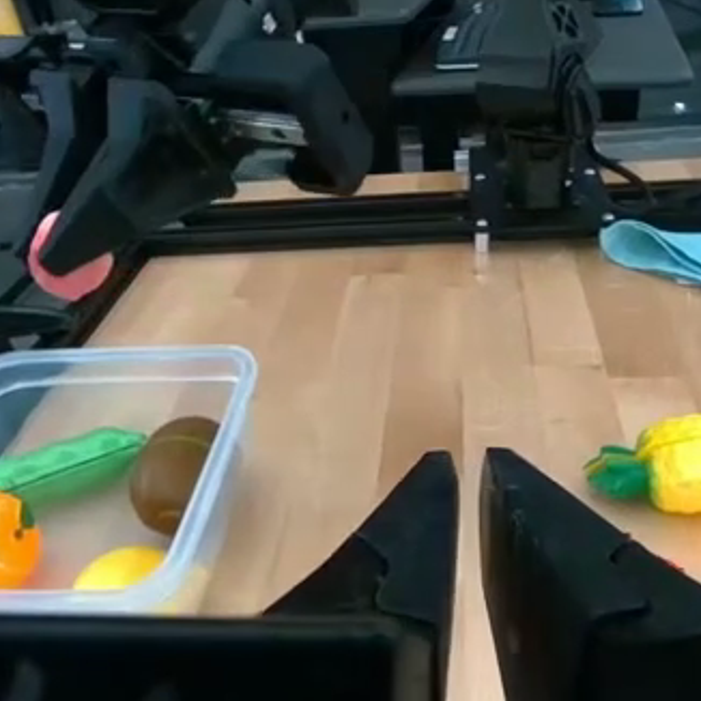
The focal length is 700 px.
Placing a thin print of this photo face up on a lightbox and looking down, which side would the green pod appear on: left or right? left
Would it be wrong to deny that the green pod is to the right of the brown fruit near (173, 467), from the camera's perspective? no
